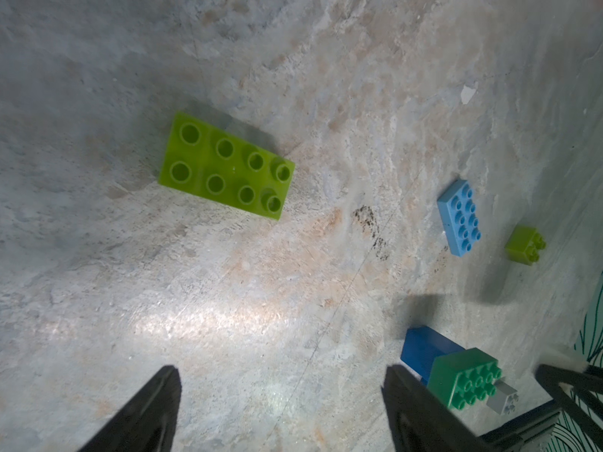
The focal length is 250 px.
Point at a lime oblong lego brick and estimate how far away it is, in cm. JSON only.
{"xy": [217, 167], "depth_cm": 12.5}
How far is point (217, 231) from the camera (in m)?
0.15
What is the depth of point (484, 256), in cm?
28.6
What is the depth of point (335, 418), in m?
0.23
